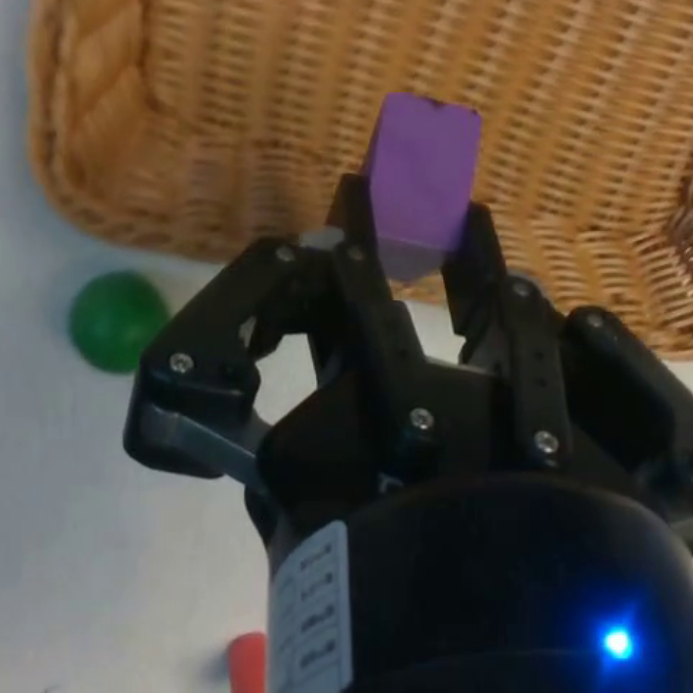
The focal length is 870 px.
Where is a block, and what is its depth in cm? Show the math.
Pixel: (420, 182)
Opposite edges: (367, 178), (469, 202)
Apparent size = √((469 − 367)² + (202 − 178)²) = 105 px
Real size ≈ 2.7 cm
Depth = focal length × real size ÷ apparent size = 870 × 2.7 ÷ 105 = 22.4 cm
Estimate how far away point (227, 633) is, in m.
0.499
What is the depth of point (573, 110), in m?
0.358
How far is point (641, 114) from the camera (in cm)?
36.5
